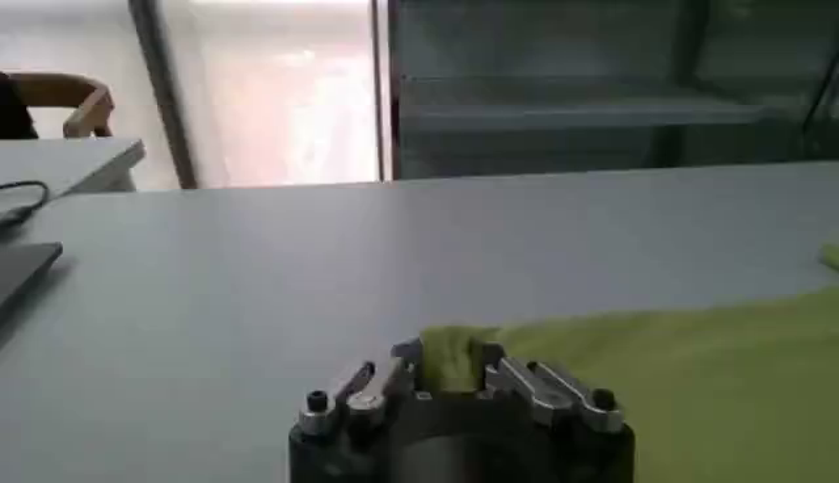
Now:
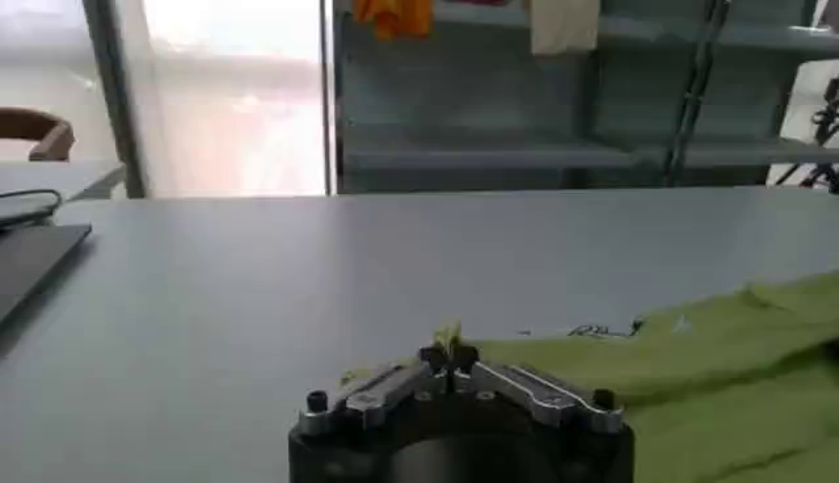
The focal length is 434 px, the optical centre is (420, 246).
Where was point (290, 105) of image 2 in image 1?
[338, 60]
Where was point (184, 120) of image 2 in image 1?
[226, 79]
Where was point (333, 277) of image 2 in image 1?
[397, 340]
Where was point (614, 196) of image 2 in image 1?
[785, 174]
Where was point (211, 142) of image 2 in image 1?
[256, 103]
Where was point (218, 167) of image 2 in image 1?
[264, 130]
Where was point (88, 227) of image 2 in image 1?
[58, 247]
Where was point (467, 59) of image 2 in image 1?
out of view
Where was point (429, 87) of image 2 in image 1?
[497, 29]
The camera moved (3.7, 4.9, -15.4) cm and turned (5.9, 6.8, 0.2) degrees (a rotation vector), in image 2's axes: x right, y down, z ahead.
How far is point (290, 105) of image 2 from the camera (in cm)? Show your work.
Same point in image 1: (338, 60)
Lens distortion: small
Without the rotation = (338, 60) rotated by (-5.9, -6.8, -0.2) degrees = (287, 107)
Shift in x = 287 − 290 = -3 px, too small to triangulate
Estimated depth ≈ 157.9 cm
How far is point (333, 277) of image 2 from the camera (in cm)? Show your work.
Same point in image 1: (397, 340)
Lens distortion: small
Without the rotation = (397, 340) rotated by (-5.9, -6.8, -0.2) degrees = (344, 390)
Shift in y = 390 − 277 = 113 px
Pixels from centre = 390 − 246 = 144 px
Depth = (focal length × move down − pixels from centre × move ahead) ÷ shift = (434 × 4.9 − 144 × (-15.4)) ÷ 113 = (2126.6 − (-2217.6)) ÷ 113 = 4344.2 ÷ 113 = 38.4 cm
